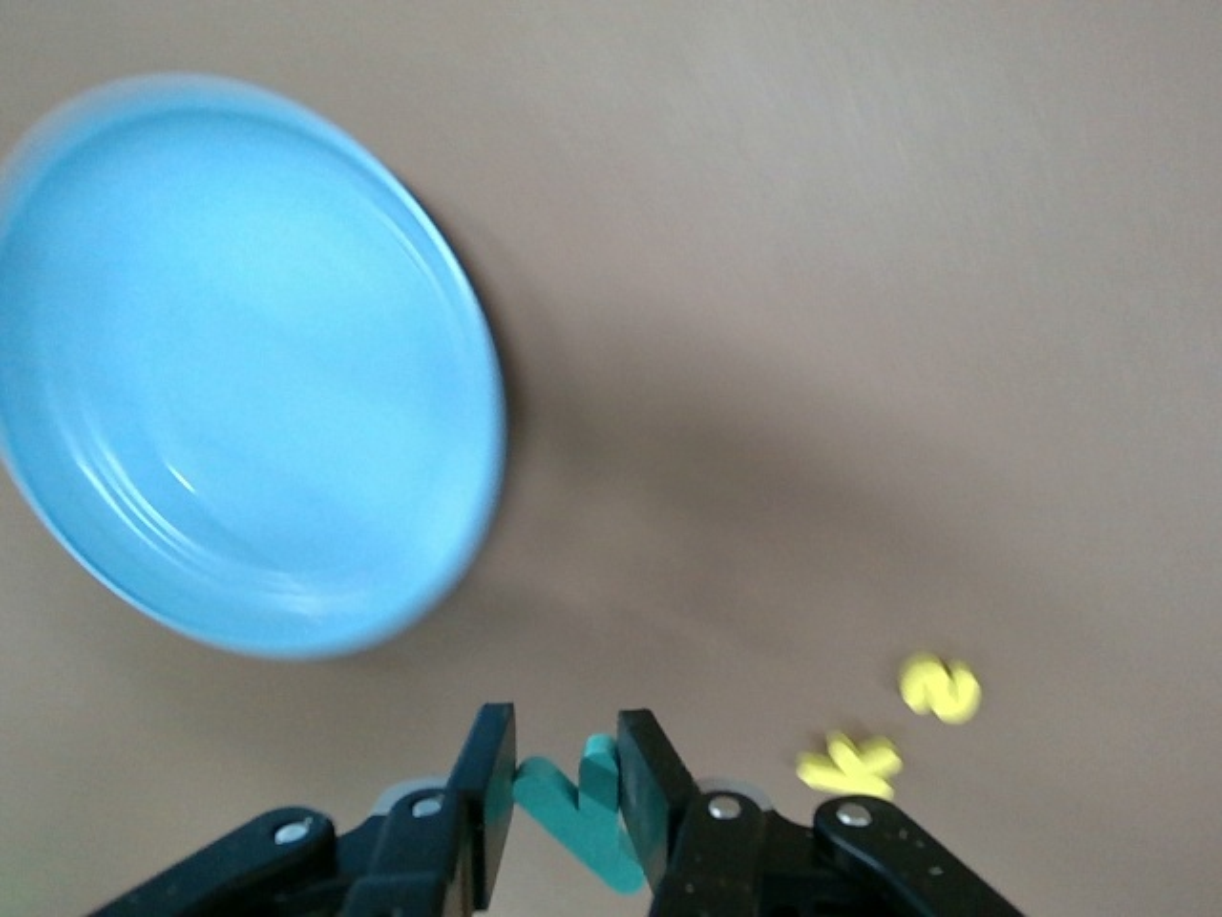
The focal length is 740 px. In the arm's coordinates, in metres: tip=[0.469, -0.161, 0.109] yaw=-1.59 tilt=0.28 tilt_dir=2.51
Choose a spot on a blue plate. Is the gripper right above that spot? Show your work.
Blue plate: pixel (230, 363)
Going straight down, the gripper lands at: (570, 746)
Offset right in the image ≈ -0.151 m
Offset up in the image ≈ 0.063 m
Image right, in the arm's axes = (cos(yaw), sin(yaw)) = (cos(-1.59), sin(-1.59)) = (-0.019, -1.000)
Image up, in the arm's axes = (-sin(yaw), cos(yaw)) = (1.000, -0.019)
Move = offset right * image right + offset up * image up = -0.151 * (-0.019, -1.000) + 0.063 * (1.000, -0.019) = (0.066, 0.150) m
Target = tip + move = (0.469, -0.161) + (0.066, 0.150) = (0.535, -0.011) m
Distance to move = sqrt(0.066^2 + 0.150^2) = 0.164 m
Lined up (within 0.02 m)? 0.164 >= 0.02, so no
